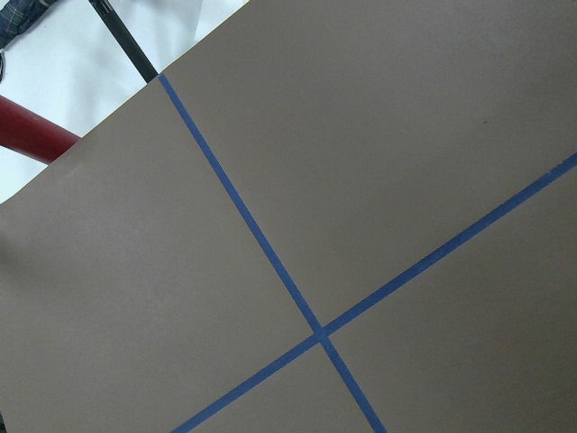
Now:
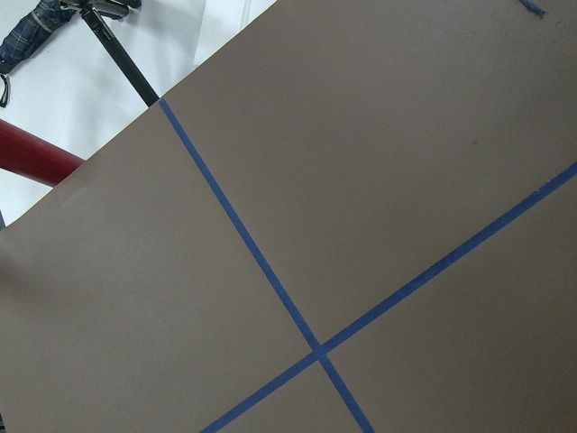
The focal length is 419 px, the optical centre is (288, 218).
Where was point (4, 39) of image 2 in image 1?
[1, 12]
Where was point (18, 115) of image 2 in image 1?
[14, 91]
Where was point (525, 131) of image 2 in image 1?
[537, 111]
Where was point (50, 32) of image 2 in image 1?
[46, 6]
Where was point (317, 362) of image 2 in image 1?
[319, 344]
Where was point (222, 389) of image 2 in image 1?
[220, 370]
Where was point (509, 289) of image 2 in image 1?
[517, 272]
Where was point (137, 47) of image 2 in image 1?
[137, 22]
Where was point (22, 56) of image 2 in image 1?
[18, 30]
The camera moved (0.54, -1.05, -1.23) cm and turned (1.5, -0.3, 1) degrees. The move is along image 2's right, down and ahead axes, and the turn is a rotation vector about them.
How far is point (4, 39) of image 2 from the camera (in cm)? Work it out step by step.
In image 1: (1, 12)
Lens distortion: small
Corrected for the turn = (1, 12) rotated by (-1.5, 0.3, -1) degrees = (4, 31)
Disparity in y = 31 - 39 = -8 px, too small to triangulate
Depth by eye ≈ 84.7 cm
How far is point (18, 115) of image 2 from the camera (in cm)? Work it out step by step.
In image 1: (14, 91)
Lens distortion: small
Corrected for the turn = (14, 91) rotated by (-1.5, 0.3, -1) degrees = (17, 108)
Disparity in y = 108 - 115 = -7 px, too small to triangulate
Depth by eye ≈ 83.2 cm
